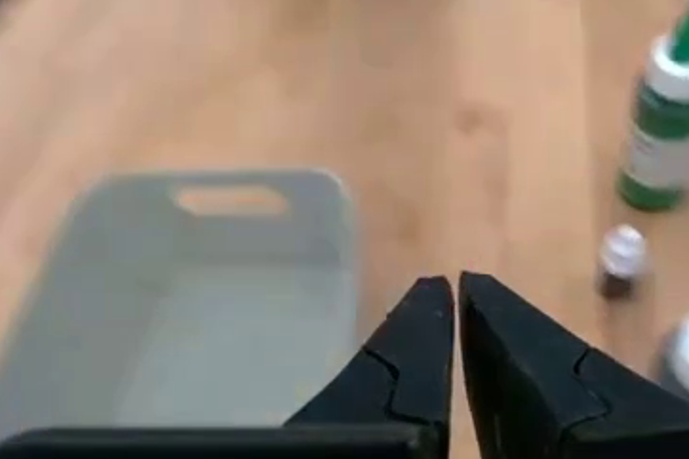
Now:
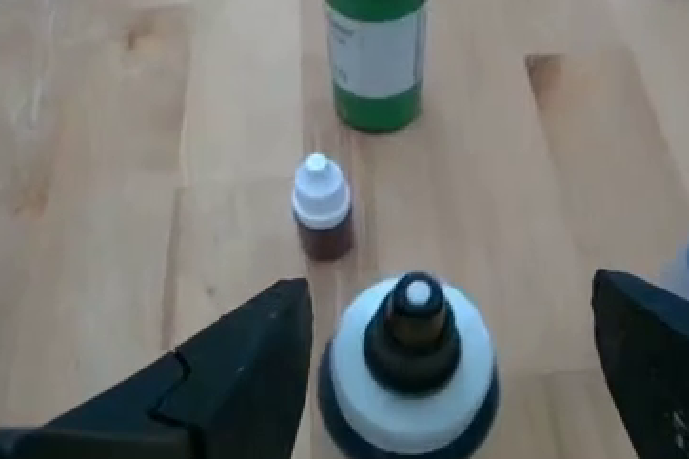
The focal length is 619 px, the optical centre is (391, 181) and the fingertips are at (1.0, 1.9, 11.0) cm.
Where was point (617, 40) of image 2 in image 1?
out of view
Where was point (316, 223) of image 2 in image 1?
[622, 274]
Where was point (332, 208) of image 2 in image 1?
[631, 263]
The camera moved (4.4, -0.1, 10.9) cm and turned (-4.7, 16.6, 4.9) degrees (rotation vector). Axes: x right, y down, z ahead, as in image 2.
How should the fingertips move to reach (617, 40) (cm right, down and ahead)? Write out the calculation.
Match in image 1: out of view, so can't triangulate
Depth by eye ≈ 26.4 cm
Right of the camera = (x − centre x) × depth / focal length = (617 − 391) × 26.4 / 619 = 9.6 cm
Down from the camera = (y − centre y) × depth / focal length = (40 − 181) × 26.4 / 619 = -6.0 cm
Offset = (right, down, depth) − fingertips = (9.6, -6.0, 26.4) − (1.0, 1.9, 11.0) = (8.6, -7.9, 15.4) cm
Is that point where the fingertips would close? no
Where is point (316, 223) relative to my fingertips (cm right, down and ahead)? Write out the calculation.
Match in image 1: (622, 274)
Lens distortion: small
Corrected for the turn = (622, 274) rotated by (4.7, -16.6, -4.9) degrees = (436, 207)
Parallax in x = 436 − 316 = 120 px
Pixels from centre = 436 − 391 = 45 px
Depth = (focal length × move right − pixels from centre × move ahead) / parallax = (619 × 4.4 − 45 × 10.9) / 120 = (2723.6 − 490.5) / 120 = 2233.1 / 120 = 18.6 cm
Right of the camera = (x − centre x) × depth / focal length = (316 − 391) × 18.6 / 619 = -2.3 cm
Down from the camera = (y − centre y) × depth / focal length = (223 − 181) × 18.6 / 619 = 1.3 cm
Offset = (right, down, depth) − fingertips = (-2.3, 1.3, 18.6) − (1.0, 1.9, 11.0) = (-3.3, -0.6, 7.6) cm
Is that point where the fingertips would close? no
